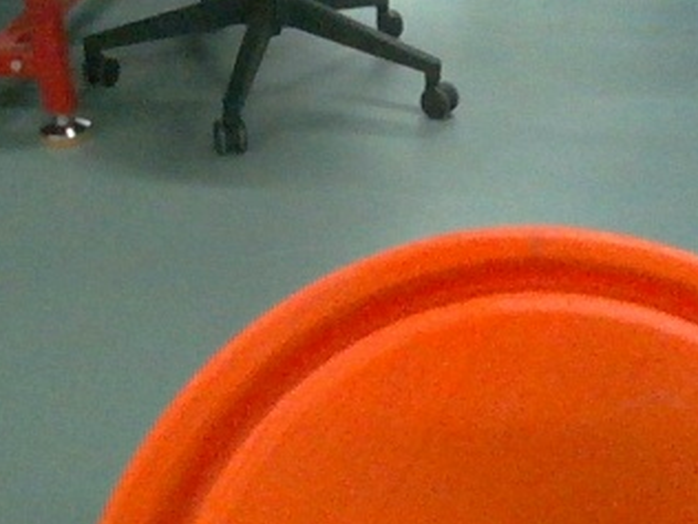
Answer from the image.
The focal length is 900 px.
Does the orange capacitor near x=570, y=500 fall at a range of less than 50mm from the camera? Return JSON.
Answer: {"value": false}
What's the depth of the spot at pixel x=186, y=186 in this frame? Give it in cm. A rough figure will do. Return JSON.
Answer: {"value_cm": 131}
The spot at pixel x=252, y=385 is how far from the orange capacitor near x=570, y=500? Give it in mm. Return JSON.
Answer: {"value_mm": 36}
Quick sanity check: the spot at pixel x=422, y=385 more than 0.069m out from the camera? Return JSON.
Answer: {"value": true}
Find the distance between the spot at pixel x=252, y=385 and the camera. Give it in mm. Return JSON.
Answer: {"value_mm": 98}
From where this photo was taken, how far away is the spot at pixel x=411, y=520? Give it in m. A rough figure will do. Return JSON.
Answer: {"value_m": 0.09}
